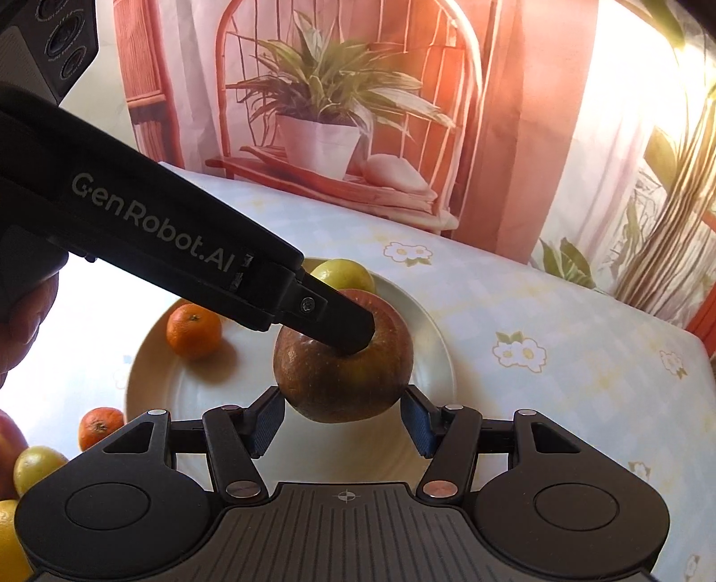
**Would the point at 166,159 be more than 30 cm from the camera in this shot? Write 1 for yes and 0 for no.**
1

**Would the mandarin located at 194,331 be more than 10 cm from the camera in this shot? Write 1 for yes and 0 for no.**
1

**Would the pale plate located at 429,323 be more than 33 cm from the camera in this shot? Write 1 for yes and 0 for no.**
0

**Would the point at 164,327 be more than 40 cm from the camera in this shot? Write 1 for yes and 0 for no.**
0

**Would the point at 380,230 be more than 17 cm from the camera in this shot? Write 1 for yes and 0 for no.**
1

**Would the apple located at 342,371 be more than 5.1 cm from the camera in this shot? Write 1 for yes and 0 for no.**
1

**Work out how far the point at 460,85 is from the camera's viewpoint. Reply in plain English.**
The point at 460,85 sits 29.1 cm from the camera.

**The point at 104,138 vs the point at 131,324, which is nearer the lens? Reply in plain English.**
Between the point at 104,138 and the point at 131,324, the one closer to the camera is the point at 104,138.

